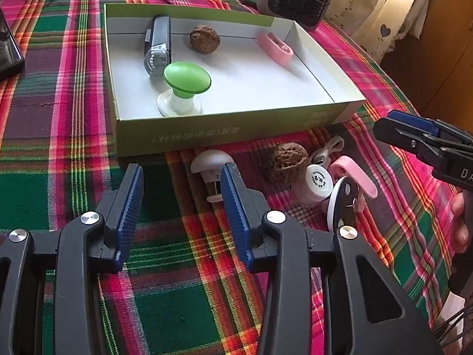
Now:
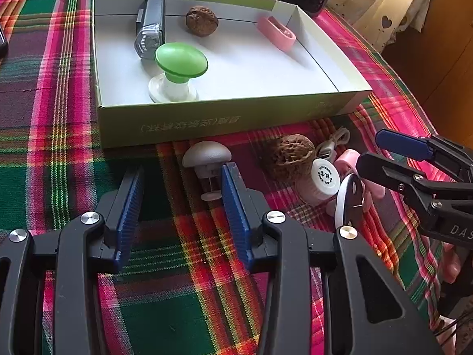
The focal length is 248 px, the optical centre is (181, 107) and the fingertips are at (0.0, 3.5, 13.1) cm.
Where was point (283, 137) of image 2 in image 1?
[279, 145]
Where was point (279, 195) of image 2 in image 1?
[277, 198]
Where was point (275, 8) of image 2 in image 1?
[274, 25]
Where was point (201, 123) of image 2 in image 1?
[205, 133]
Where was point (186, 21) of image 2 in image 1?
[190, 40]
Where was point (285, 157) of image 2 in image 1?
[281, 163]
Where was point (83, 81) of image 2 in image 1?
[98, 96]
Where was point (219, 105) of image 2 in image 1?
[222, 117]
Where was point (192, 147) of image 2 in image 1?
[198, 155]
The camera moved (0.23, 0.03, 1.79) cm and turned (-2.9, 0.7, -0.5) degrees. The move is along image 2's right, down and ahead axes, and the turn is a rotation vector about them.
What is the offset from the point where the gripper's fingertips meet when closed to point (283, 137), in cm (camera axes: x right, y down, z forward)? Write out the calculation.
Same point in image 1: (279, 145)
Lens distortion: small
With the camera's turn undone = (279, 145) rotated by (2.9, -0.7, 0.5) degrees = (275, 133)
Disparity in x = 275 - 283 = -8 px, too small to triangulate
Estimated depth ≈ 13.7 cm
Right of the camera ≈ 6.0 cm
Down from the camera ≈ 1.8 cm
From the fingertips = (right, down, depth) - fingertips = (6.0, 1.8, 13.7) - (0.0, 3.5, 13.1) = (6.0, -1.7, 0.6) cm
Between the fingers? no
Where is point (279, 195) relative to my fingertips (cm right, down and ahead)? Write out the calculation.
Same point in image 1: (277, 198)
Lens distortion: too large to triangulate
Estimated depth ≈ 13.9 cm
Right of the camera ≈ 6.1 cm
Down from the camera ≈ 5.5 cm
From the fingertips = (right, down, depth) - fingertips = (6.1, 5.5, 13.9) - (0.0, 3.5, 13.1) = (6.1, 2.0, 0.8) cm
Between the fingers? no
